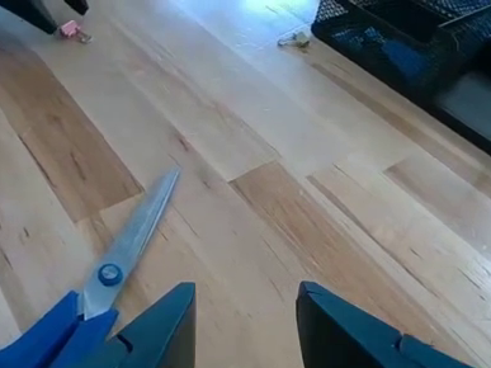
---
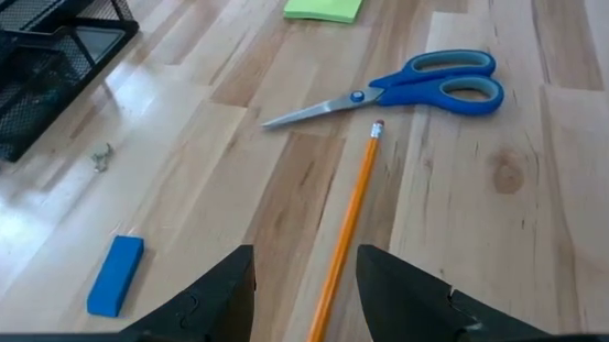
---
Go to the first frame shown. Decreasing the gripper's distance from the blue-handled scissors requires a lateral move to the left.
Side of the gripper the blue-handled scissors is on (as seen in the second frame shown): right
